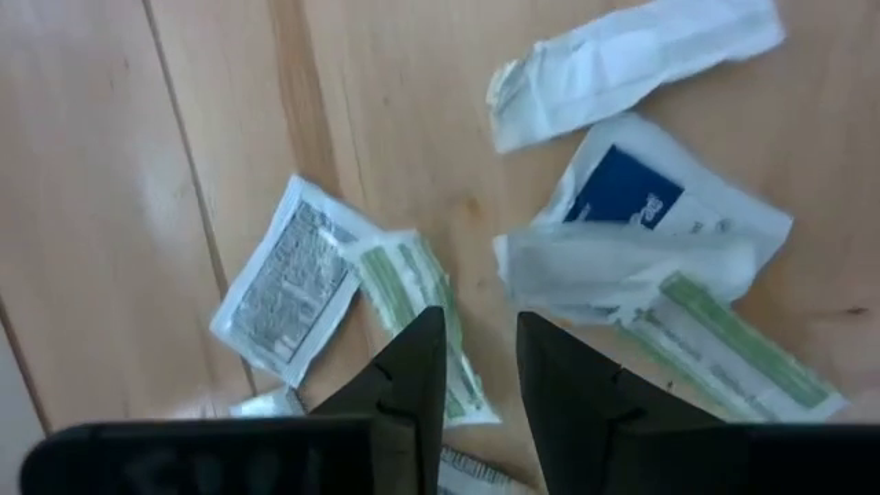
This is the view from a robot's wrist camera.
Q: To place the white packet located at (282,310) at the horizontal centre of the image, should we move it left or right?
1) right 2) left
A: 1)
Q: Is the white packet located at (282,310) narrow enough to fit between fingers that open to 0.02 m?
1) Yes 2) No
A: 2)
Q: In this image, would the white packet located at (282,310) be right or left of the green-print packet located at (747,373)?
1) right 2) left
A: 2)
